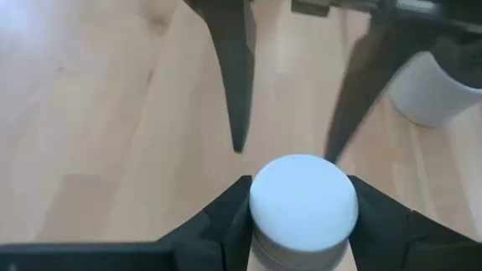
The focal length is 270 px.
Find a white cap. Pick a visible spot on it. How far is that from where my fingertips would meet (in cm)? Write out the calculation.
Where the fingertips would meet: at (294, 197), depth ~ 10.9 cm
White cap: at (303, 191), depth ~ 9.0 cm
Forward = object depth - fingertip depth = 9.0 - 10.9 = -1.9 cm
Right of the fingertips ~ 0.1 cm
Down from the fingertips ~ -0.5 cm
Distance = sqrt(forward**2 + right**2 + down**2) = sqrt((-1.9)**2 + 0.1**2 + (-0.5)**2) = 2.0 cm
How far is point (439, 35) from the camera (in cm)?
11.2
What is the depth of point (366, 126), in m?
0.33
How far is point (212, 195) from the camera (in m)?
0.26
